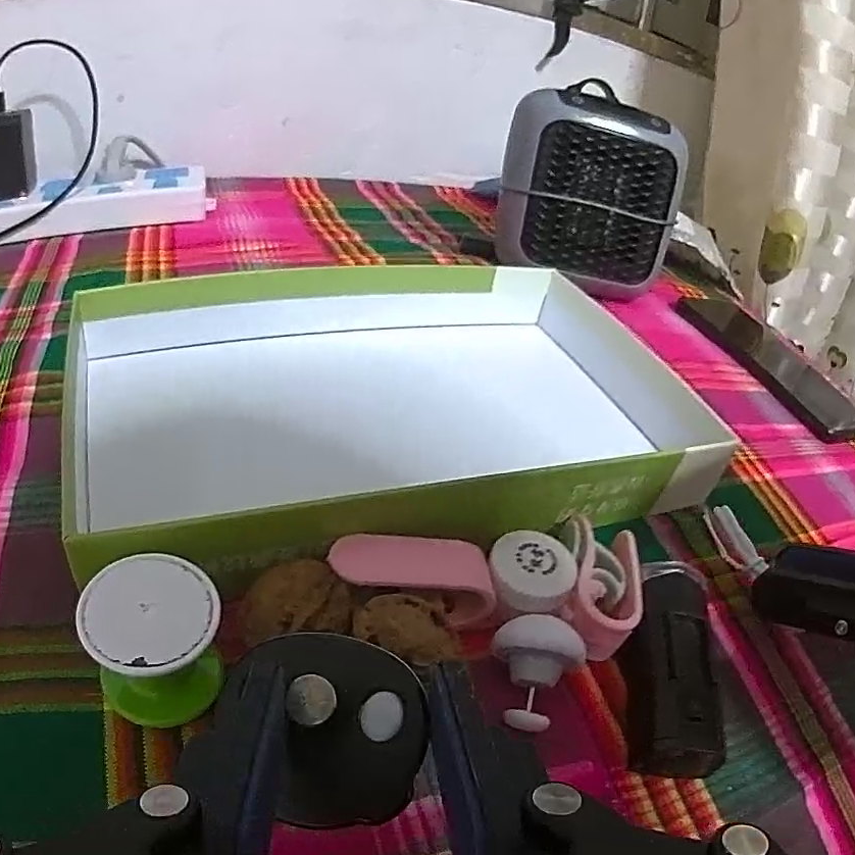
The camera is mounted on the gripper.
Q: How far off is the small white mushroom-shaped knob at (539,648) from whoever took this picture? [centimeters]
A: The small white mushroom-shaped knob at (539,648) sits about 15.6 centimeters away.
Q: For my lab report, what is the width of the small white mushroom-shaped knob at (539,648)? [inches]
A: About 0.8 inches, judging by the image.
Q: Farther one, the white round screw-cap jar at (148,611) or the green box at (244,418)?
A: The green box is farther.
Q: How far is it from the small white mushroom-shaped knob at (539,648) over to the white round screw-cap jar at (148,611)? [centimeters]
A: It's about 9.7 centimeters.
